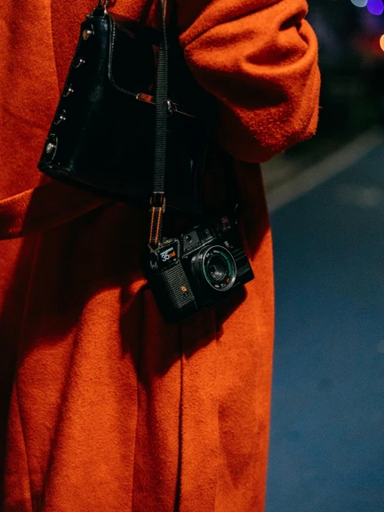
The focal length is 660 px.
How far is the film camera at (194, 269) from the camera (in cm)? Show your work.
Edges: (150, 288), (245, 252)
Real span ≈ 15.3 cm
Span in pixels = √((245 - 150)² + (288 - 252)²) = 102 px
Depth = focal length × real span / span in pixels = 660 × 15.3 / 102 = 99.0 cm
